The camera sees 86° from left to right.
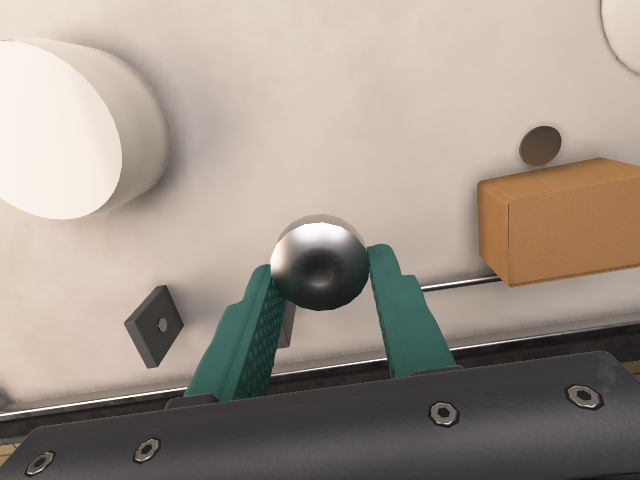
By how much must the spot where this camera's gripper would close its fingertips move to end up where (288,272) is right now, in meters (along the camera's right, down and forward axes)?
(-0.015, -0.002, -0.019)

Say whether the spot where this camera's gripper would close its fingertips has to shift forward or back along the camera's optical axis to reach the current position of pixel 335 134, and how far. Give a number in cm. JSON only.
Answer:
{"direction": "forward", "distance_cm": 44.9}

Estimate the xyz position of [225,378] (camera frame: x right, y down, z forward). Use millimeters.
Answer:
(-25, 36, 89)

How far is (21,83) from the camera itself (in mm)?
453

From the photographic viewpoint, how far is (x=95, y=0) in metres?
0.53

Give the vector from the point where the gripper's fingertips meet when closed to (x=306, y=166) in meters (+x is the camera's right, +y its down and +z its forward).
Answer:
(-0.027, -0.150, 0.473)

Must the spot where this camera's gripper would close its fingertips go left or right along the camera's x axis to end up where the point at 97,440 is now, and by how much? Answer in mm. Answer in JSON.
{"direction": "left", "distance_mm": 44}

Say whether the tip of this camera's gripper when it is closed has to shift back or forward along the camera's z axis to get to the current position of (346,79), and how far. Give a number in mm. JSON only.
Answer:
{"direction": "forward", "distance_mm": 415}

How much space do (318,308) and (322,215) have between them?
3.9cm

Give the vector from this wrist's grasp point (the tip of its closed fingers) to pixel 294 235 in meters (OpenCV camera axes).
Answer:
(-0.012, -0.017, -0.022)

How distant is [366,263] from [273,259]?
37mm

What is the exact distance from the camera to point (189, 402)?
8.0 cm

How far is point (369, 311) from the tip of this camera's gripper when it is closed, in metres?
0.62

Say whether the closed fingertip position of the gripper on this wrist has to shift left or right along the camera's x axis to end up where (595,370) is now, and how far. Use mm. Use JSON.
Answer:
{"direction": "right", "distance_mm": 42}

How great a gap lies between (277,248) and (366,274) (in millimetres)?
37

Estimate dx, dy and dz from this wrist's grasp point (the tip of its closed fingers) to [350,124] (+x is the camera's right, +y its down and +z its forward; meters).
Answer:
(0.051, -0.216, 0.442)

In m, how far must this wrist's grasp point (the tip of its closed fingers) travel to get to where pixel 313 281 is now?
0.02

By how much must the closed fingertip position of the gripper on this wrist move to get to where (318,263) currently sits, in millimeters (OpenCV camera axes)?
(-3, -6, -21)

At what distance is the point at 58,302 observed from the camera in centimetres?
75.8

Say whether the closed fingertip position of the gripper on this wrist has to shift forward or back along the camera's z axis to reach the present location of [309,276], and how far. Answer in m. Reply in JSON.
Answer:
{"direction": "back", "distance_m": 0.018}
